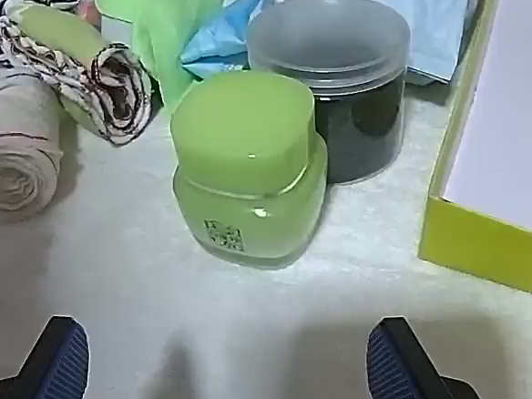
What does the green jar at x=249, y=146 measure across? Answer in a sentence. -> The span of the green jar at x=249, y=146 from edge to edge is 53 mm.
